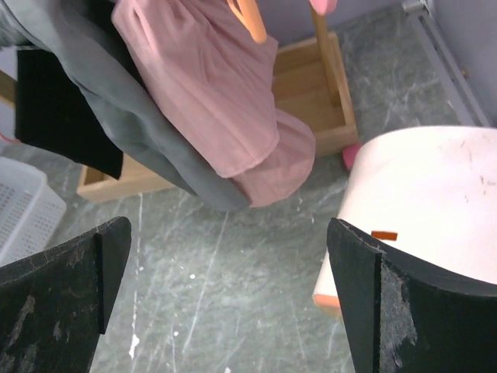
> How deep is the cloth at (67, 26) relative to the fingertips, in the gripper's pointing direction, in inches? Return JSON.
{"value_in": 6.4}
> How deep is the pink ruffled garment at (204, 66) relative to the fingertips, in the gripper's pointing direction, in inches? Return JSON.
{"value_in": 7.0}
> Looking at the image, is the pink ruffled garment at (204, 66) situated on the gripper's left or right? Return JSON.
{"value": "left"}
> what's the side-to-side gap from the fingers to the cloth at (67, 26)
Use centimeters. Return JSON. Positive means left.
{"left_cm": 12.3}
